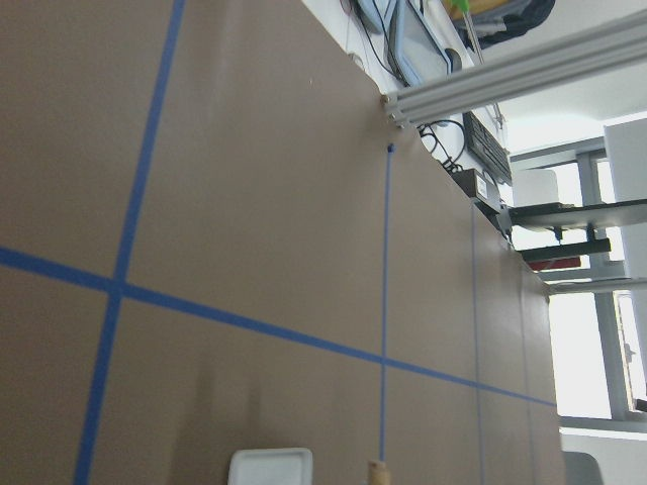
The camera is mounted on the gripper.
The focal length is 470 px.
The range from the camera to the spot at pixel (84, 345) is 31.4 cm.
The direct distance between the spot at pixel (525, 463) and the spot at pixel (390, 30) works out to 80.5 cm.
In the real scene, the spot at pixel (423, 353) and the spot at pixel (71, 54) are separated by 51.8 cm, point to point.
The segment joining the spot at pixel (190, 156) and the spot at pixel (145, 246) has a length of 9.8 cm.
In this image, the spot at pixel (525, 463) is behind the spot at pixel (423, 353) by roughly 17.2 cm.
The spot at pixel (71, 54) has a depth from the camera of 35.2 cm.
Of the spot at pixel (390, 30) and the spot at pixel (190, 156), the shallower in depth is the spot at pixel (190, 156).
The range from the camera to the spot at pixel (145, 246) is 36.4 cm.
